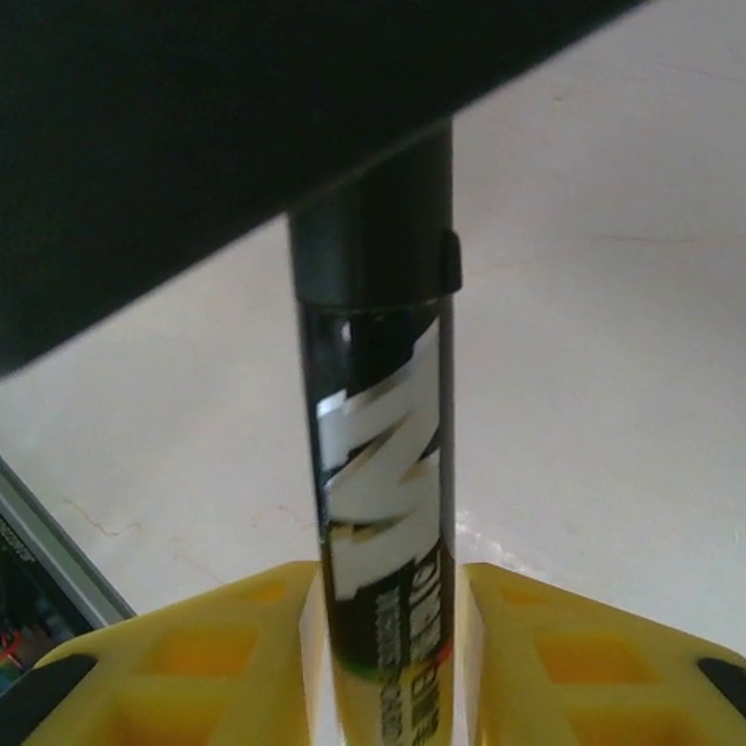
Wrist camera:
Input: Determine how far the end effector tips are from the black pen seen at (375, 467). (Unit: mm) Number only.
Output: 37
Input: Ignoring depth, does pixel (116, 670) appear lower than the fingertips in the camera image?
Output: yes
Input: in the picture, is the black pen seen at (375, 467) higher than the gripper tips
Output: yes
